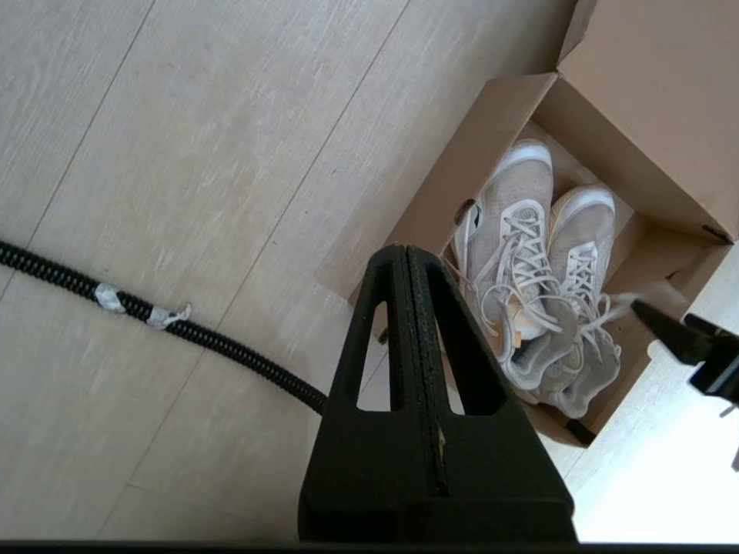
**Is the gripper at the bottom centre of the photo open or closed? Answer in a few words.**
It is closed

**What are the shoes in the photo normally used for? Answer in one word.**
Walking

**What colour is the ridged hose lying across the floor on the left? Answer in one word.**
Black

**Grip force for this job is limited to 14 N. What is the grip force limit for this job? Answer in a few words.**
14 N

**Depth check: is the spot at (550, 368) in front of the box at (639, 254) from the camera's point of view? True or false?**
True

